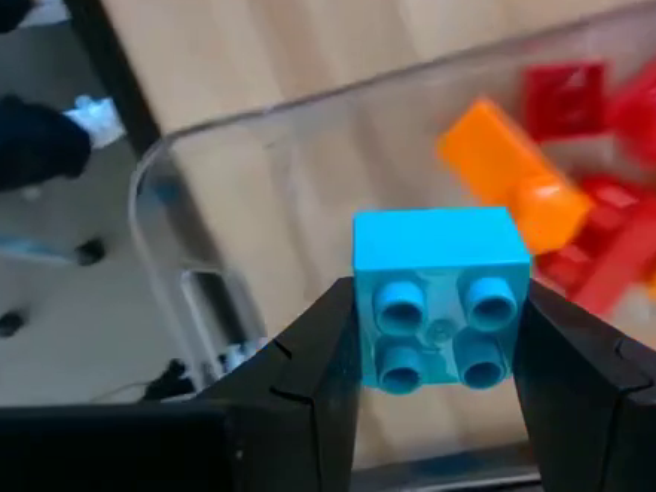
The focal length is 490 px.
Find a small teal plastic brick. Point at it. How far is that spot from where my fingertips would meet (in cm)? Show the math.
Where the fingertips would meet: at (443, 305), depth ≈ 10.9 cm
Small teal plastic brick: at (439, 259), depth ≈ 8.9 cm
Ahead = object depth - fingertip depth = 8.9 - 10.9 = -2.0 cm
Right of the fingertips ≈ -0.3 cm
Down from the fingertips ≈ -1.2 cm
Straight-line distance = √(ahead² + right² + down²) = √((-2.0)² + (-0.3)² + (-1.2)²) = 2.4 cm
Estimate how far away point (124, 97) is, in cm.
25.2
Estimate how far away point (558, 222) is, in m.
0.186
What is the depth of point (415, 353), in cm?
9.8
